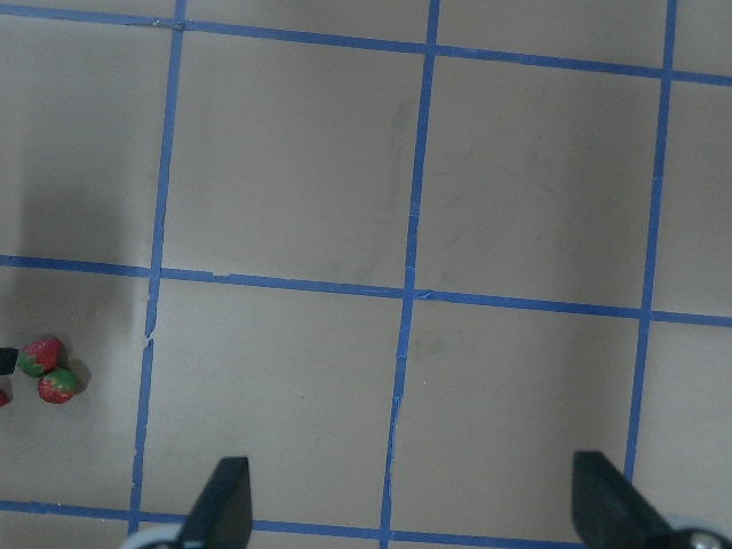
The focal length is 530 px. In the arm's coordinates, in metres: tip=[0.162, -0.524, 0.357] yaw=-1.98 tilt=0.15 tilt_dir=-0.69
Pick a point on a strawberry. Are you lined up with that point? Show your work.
Strawberry: pixel (39, 357)
Going straight down, the gripper lands at: (369, 351)
Gap right in the image ≈ -0.300 m
Gap up in the image ≈ 0.004 m
Image right, in the arm's axes = (cos(yaw), sin(yaw)) = (cos(-1.98), sin(-1.98)) = (-0.398, -0.917)
Image up, in the arm's axes = (-sin(yaw), cos(yaw)) = (0.917, -0.398)
Move = gap right × image right + gap up × image up = -0.300 × (-0.398, -0.917) + 0.004 × (0.917, -0.398) = (0.123, 0.274) m
Target = tip + move = (0.162, -0.524) + (0.123, 0.274) = (0.285, -0.250) m
Length of the move = √(0.123² + 0.274²) = 0.300 m
Lined up (within 0.02 m)? 0.300 ≥ 0.02, so no
